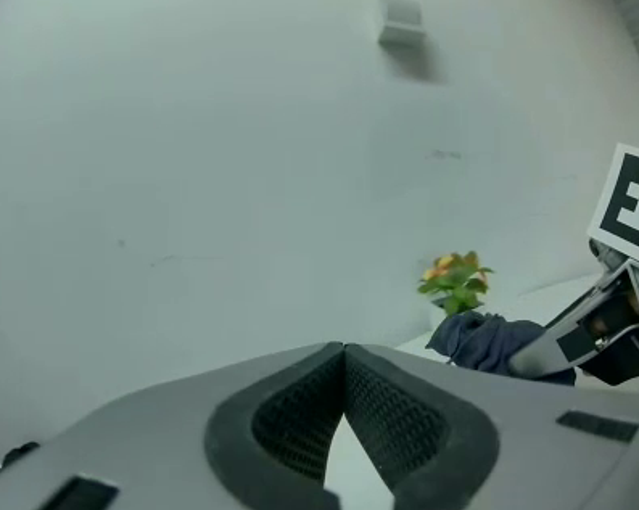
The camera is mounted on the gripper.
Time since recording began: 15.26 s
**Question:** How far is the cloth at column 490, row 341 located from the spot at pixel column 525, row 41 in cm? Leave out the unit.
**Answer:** 76.7

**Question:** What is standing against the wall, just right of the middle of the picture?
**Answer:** A potted plant

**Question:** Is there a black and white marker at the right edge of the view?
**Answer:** Yes, there is.

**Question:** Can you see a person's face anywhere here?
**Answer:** No, none is visible.

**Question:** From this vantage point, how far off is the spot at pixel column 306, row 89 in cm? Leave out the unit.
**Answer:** 34.3

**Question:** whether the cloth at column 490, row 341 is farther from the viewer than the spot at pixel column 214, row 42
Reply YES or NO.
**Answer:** NO

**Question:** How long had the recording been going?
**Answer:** The recording had been going for 15.26 seconds.

